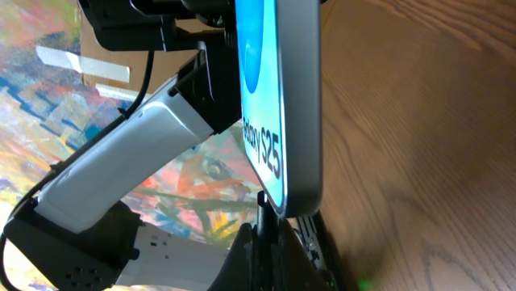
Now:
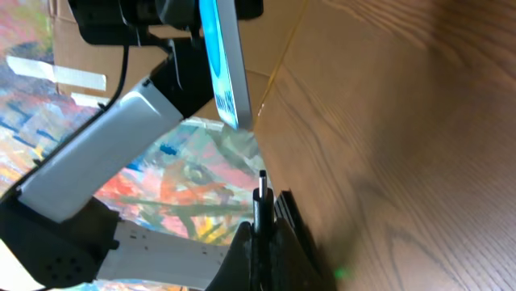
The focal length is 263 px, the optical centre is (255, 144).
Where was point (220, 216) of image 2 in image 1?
[236, 212]
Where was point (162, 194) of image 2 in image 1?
[179, 187]
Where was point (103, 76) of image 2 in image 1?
[127, 68]
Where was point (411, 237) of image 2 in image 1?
[453, 258]
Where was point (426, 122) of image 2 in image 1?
[478, 133]
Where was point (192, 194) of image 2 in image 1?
[209, 189]
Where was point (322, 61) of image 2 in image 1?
[354, 59]
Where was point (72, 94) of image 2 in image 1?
[97, 85]
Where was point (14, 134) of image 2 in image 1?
[40, 122]
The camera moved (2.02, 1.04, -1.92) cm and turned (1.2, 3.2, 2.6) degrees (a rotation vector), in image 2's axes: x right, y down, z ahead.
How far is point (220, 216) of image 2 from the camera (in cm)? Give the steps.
Match in image 1: (236, 212)
Lens distortion: small
Corrected for the turn = (236, 212) rotated by (-1.2, -3.2, -2.6) degrees = (224, 219)
Disparity in x = 224 - 220 = 4 px, too small to triangulate
Depth ≈ 122.6 cm
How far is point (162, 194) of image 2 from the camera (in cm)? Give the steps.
Match in image 1: (179, 187)
Lens distortion: small
Corrected for the turn = (179, 187) rotated by (-1.2, -3.2, -2.6) degrees = (165, 197)
Disparity in x = 165 - 162 = 3 px, too small to triangulate
Depth ≈ 107.8 cm
